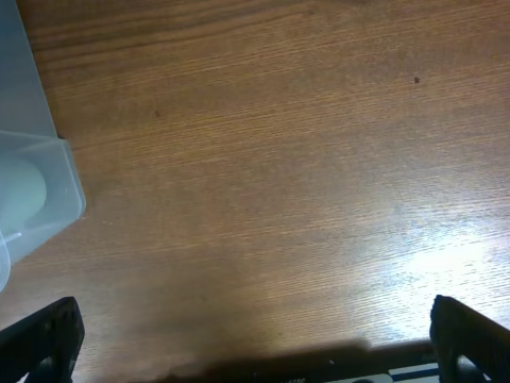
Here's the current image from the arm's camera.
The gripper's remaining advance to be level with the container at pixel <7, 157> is one hundred seventy-four millimetres.
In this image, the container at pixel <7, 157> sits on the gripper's left.
